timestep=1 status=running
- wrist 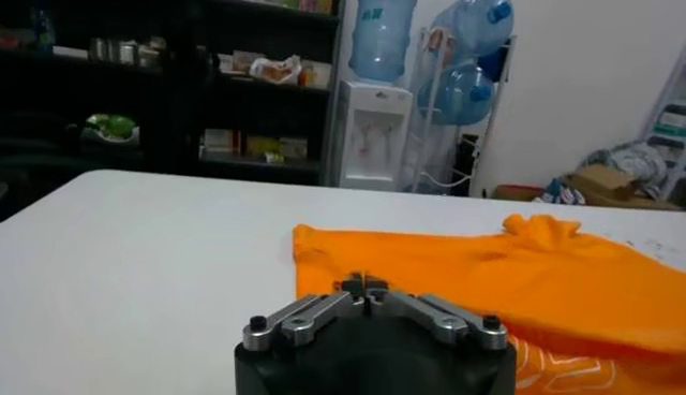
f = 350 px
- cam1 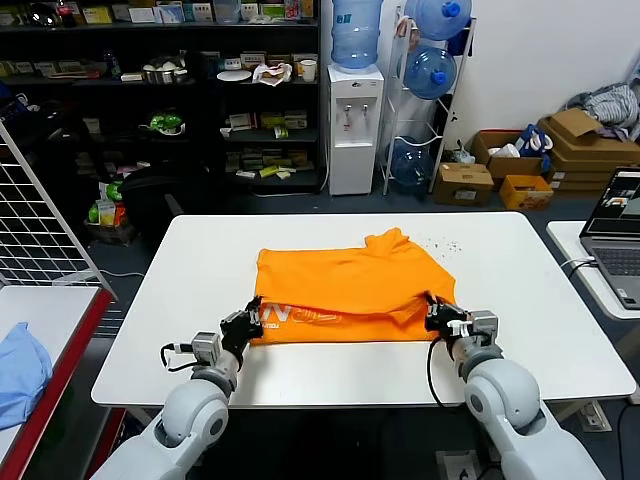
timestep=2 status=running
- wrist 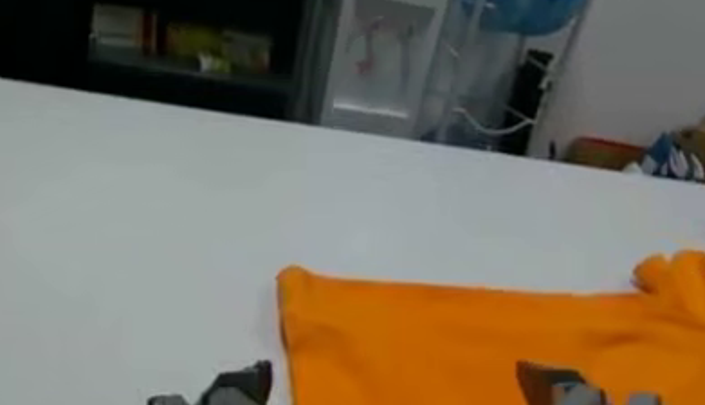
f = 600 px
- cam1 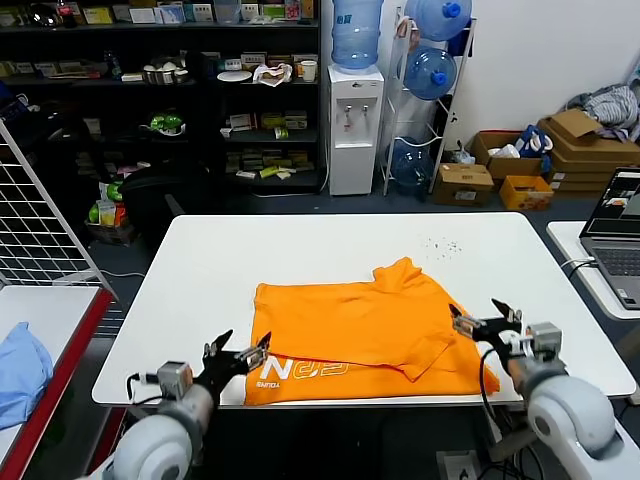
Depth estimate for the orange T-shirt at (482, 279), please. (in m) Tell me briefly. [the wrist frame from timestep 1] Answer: Estimated at 0.40 m.
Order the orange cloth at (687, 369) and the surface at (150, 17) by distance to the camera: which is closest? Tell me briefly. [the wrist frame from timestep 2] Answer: The orange cloth at (687, 369).
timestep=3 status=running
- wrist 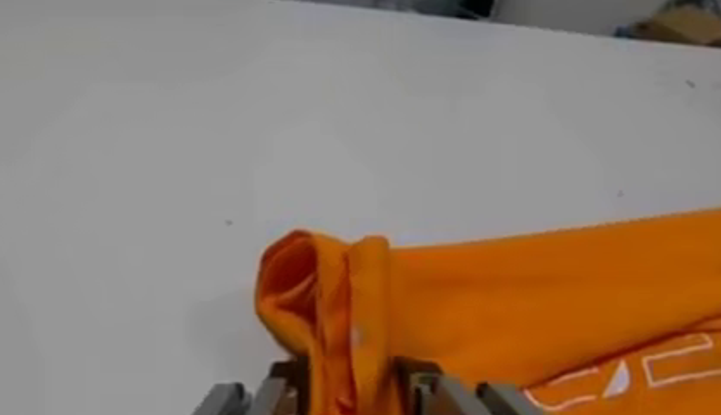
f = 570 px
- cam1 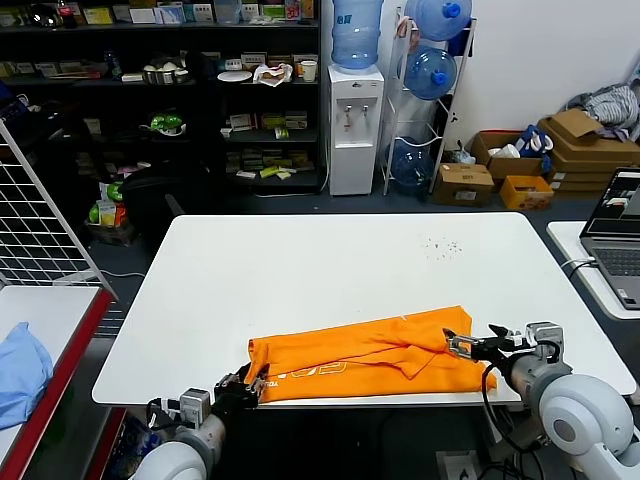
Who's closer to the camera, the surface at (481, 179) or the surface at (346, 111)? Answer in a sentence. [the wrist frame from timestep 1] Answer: The surface at (346, 111) sits closer.
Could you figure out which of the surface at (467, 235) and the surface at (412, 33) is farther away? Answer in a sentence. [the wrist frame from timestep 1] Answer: The surface at (412, 33) lies farther out.
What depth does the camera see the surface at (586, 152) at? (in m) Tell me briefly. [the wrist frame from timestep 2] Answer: About 2.31 m from the camera.
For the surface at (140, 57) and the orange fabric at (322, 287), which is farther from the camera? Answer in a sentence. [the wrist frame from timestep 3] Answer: That's the surface at (140, 57).
